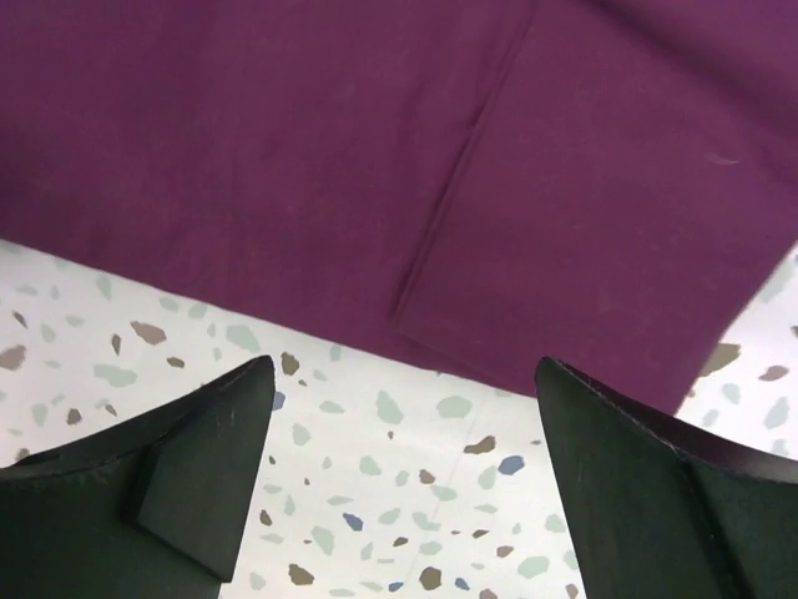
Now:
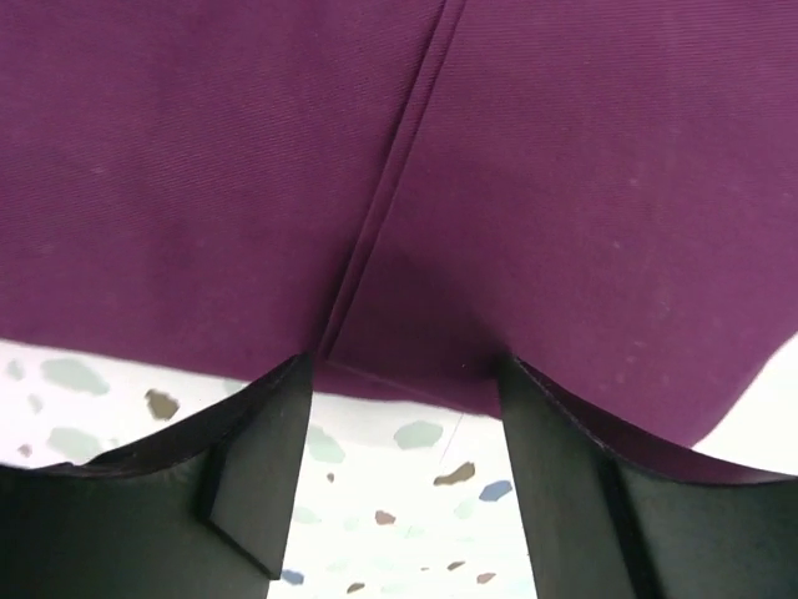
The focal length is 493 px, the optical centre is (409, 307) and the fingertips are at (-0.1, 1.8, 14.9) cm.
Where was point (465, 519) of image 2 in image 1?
[487, 490]
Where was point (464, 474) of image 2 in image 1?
[487, 446]
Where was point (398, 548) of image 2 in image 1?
[435, 508]
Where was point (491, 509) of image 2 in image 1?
[508, 482]
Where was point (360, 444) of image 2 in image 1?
[413, 410]
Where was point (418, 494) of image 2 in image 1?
[451, 460]
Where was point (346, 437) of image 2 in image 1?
[403, 403]
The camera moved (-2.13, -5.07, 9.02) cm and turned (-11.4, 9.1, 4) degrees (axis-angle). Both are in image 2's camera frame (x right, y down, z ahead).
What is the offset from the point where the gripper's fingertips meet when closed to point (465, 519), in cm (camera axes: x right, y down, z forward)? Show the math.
Match in image 1: (487, 490)
Lens distortion: small
Without the rotation = (487, 490) rotated by (11.4, -9.1, -4) degrees = (414, 380)
Disparity in y = 380 − 519 = -139 px
Pixels from centre = 380 − 307 = 73 px
Depth = (focal length × move down − pixels from centre × move ahead) / disparity = (493 × (-5.07) − 73 × 9.02) / (-139) = (-2499.51 − 658.46) / (-139) = -3157.97 / (-139) = 22.7 cm
Right of the camera = (x − centre x) × depth / focal length = (465 − 409) × 22.7 / 493 = 2.6 cm
Down from the camera = (y − centre y) × depth / focal length = (519 − 307) × 22.7 / 493 = 9.8 cm
Offset = (right, down, depth) − fingertips = (2.6, 9.8, 22.7) − (-0.1, 1.8, 14.9) = (2.7, 8.0, 7.8) cm
Between the fingers? no
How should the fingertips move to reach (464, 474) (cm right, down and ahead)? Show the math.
Match in image 1: (487, 446)
Lens distortion: small
Without the rotation = (487, 446) rotated by (11.4, -9.1, -4) degrees = (412, 340)
Disparity in y = 340 − 474 = -134 px
Pixels from centre = 340 − 307 = 33 px
Depth = (focal length × move down − pixels from centre × move ahead) / disparity = (493 × (-5.07) − 33 × 9.02) / (-134) = (-2499.51 − 297.66) / (-134) = -2797.17 / (-134) = 20.9 cm
Right of the camera = (x − centre x) × depth / focal length = (464 − 409) × 20.9 / 493 = 2.3 cm
Down from the camera = (y − centre y) × depth / focal length = (474 − 307) × 20.9 / 493 = 7.1 cm
Offset = (right, down, depth) − fingertips = (2.3, 7.1, 20.9) − (-0.1, 1.8, 14.9) = (2.4, 5.3, 6.0) cm
Between the fingers? no
